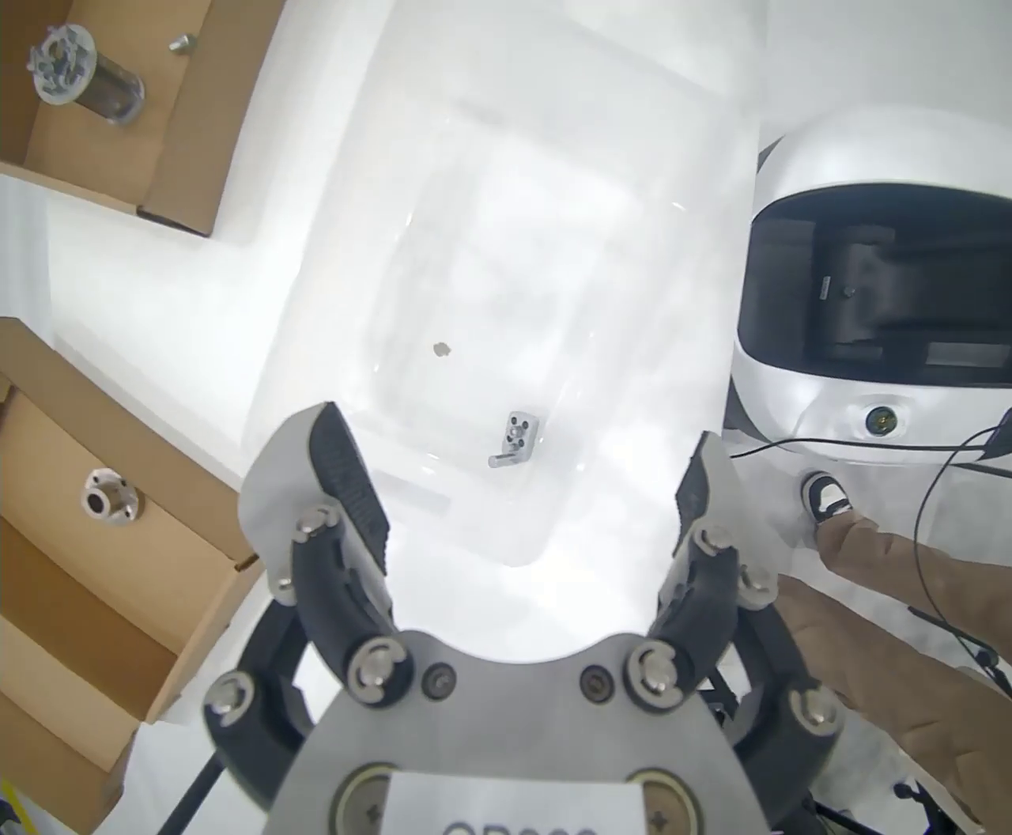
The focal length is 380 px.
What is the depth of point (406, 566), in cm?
34.2
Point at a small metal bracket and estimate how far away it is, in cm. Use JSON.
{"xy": [513, 440], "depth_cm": 31.6}
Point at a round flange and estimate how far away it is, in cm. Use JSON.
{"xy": [109, 498], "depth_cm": 30.4}
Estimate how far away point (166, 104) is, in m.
0.27
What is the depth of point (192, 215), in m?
0.28
